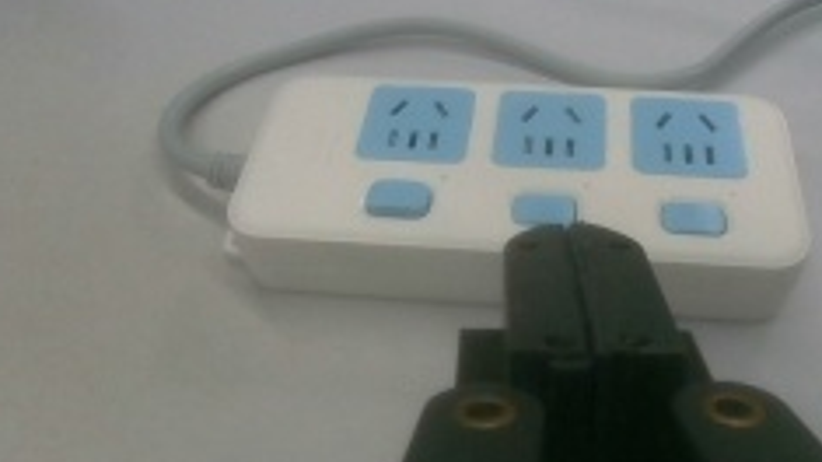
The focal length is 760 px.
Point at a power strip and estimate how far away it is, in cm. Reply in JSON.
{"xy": [404, 173], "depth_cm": 22.7}
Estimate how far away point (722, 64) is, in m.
0.30
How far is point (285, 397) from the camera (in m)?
0.21
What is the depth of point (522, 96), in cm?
24.8
